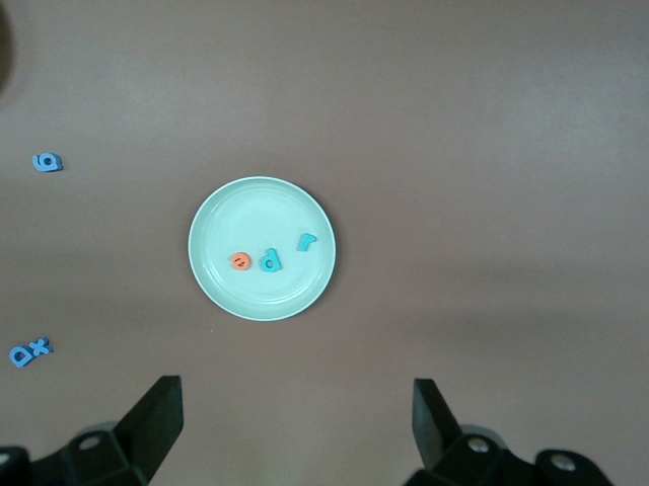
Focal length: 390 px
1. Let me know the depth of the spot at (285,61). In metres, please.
0.504 metres
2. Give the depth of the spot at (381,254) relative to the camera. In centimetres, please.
54.8 centimetres
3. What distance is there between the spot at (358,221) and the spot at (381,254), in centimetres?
5.7 centimetres
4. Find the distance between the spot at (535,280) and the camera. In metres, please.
0.546 metres
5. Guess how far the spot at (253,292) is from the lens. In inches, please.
22.0 inches
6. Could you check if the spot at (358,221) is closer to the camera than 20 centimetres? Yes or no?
no
